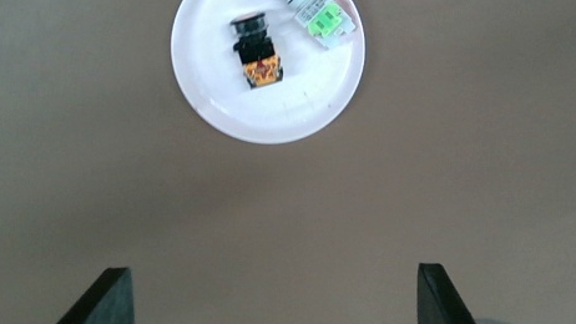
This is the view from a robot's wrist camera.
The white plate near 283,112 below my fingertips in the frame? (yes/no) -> no
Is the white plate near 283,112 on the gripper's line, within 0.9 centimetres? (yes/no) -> no
